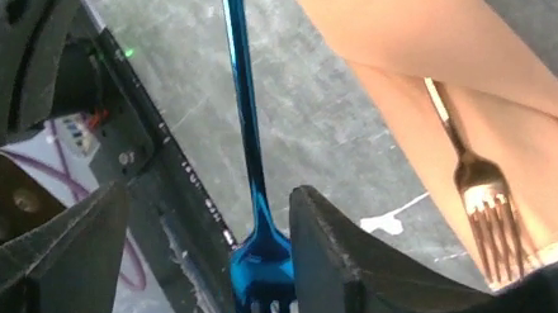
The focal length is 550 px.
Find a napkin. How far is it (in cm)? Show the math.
Pixel: (401, 18)
Opposite edges: (362, 83), (483, 0)
Size in pixels = √((483 - 362)² + (83 - 0)²) = 147 px
Actual size ≈ 7.0 cm
Depth = focal length · actual size / size in pixels = 550 · 7.0 / 147 = 26.2 cm
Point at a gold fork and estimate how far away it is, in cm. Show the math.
Pixel: (480, 180)
Opposite edges: (455, 184), (500, 170)
Size in pixels = √((500 - 455)² + (184 - 170)²) = 47 px
Actual size ≈ 2.3 cm
Depth = focal length · actual size / size in pixels = 550 · 2.3 / 47 = 26.9 cm
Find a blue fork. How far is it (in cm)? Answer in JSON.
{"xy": [263, 273], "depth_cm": 15.1}
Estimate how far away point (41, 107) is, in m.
0.162
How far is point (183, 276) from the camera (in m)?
0.477
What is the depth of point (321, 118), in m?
0.344
